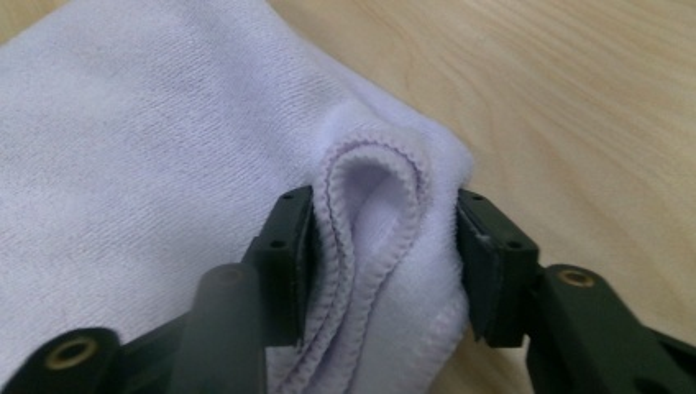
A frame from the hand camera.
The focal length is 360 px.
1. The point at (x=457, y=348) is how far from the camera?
0.108 m
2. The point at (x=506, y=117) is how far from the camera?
0.130 m
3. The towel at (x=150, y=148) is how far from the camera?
0.137 m
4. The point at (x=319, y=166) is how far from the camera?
0.099 m
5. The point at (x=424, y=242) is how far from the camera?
0.090 m
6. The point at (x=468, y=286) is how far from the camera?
0.083 m
